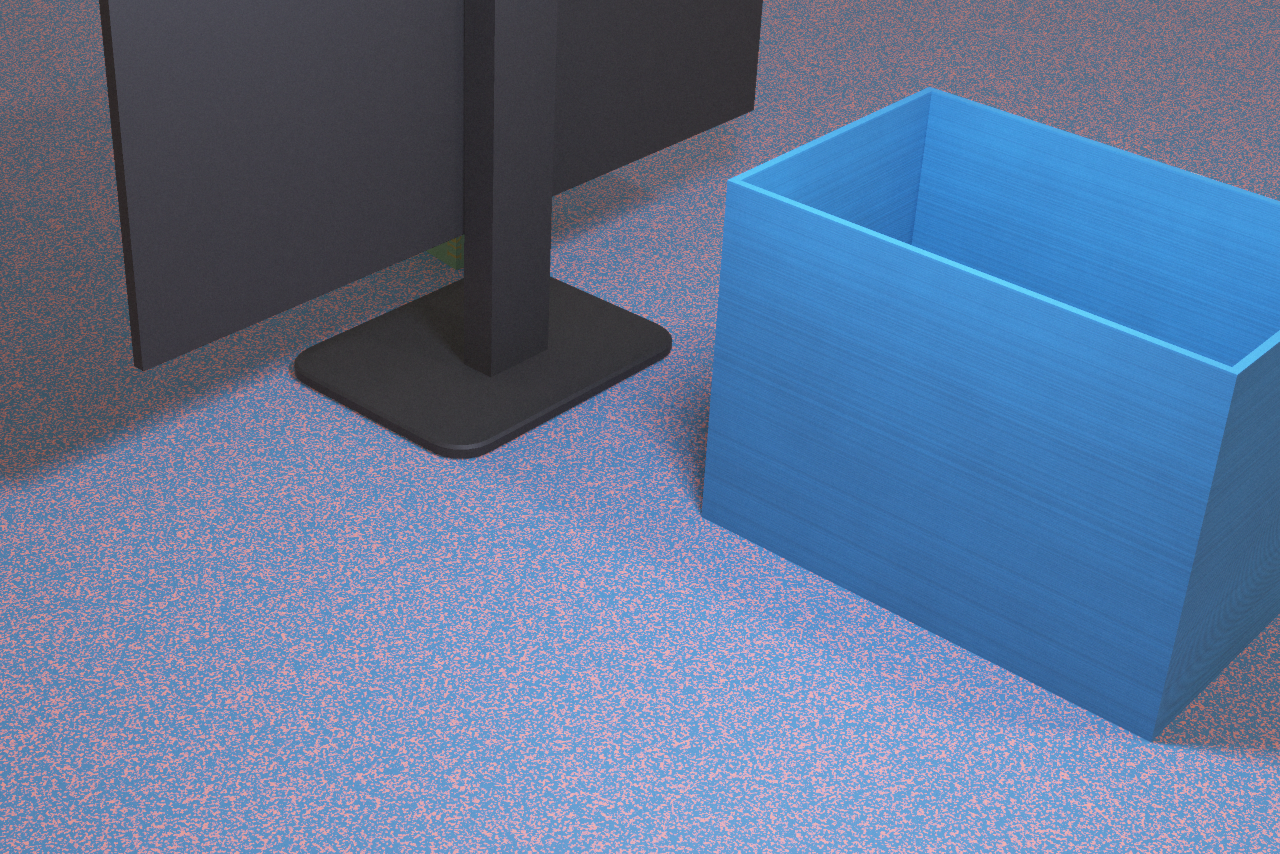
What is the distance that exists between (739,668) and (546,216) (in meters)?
0.361

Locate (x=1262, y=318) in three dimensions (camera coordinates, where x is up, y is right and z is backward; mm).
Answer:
(61, 350, -1115)

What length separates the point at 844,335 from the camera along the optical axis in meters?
1.063

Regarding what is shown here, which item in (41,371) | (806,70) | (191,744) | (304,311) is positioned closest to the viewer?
(191,744)

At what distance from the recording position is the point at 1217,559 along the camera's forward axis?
3.280 feet

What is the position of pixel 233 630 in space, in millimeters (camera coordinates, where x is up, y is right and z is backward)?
(-110, -220, -1073)

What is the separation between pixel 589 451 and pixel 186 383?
27.2cm

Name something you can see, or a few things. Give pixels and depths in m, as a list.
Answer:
- monitor [398,166]: 1.196 m

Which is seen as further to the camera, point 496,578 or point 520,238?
point 520,238

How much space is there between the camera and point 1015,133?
1176 millimetres

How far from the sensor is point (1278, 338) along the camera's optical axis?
3.112 ft

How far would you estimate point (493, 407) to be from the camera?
126.8 centimetres

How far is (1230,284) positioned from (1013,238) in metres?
0.140

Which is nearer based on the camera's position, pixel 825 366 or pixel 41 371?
pixel 825 366

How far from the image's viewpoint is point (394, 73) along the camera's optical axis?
3.819 feet

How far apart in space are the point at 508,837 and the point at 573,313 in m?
0.516

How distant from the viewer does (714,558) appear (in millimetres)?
1153

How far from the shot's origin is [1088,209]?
116.3 cm
